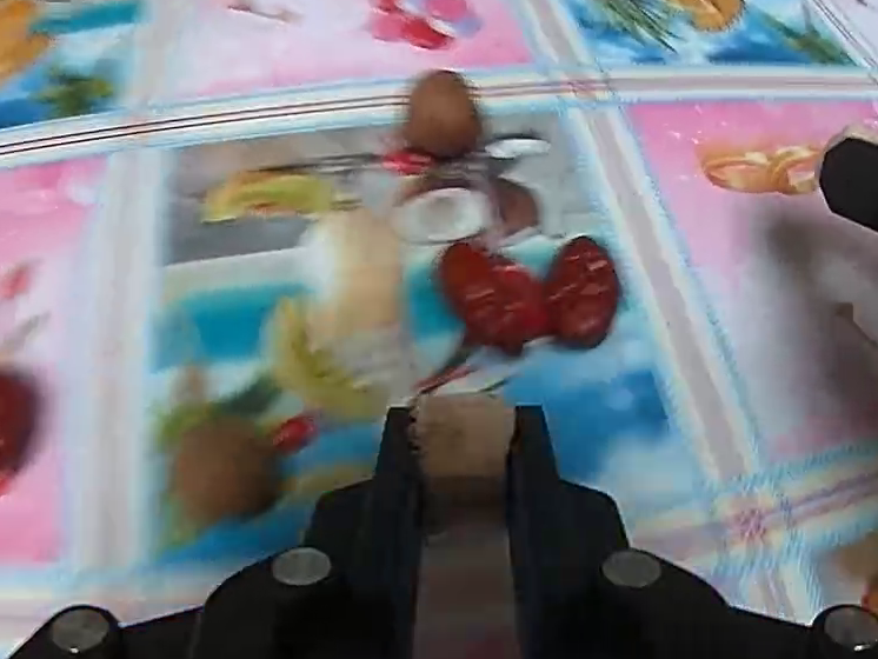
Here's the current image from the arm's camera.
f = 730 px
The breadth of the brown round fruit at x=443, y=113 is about 2.1 centimeters.
